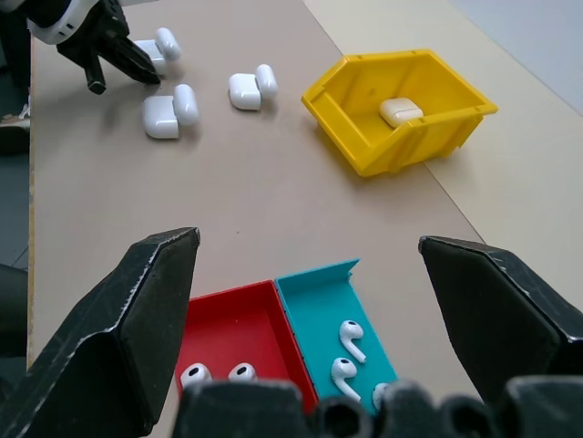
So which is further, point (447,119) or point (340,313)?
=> Point (447,119)
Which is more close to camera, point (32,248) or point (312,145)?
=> Point (32,248)
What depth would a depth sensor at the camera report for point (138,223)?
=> 27.3 cm
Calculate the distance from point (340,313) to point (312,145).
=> 18.4 cm
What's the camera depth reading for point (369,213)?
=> 33.6 cm
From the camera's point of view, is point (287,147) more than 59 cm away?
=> No
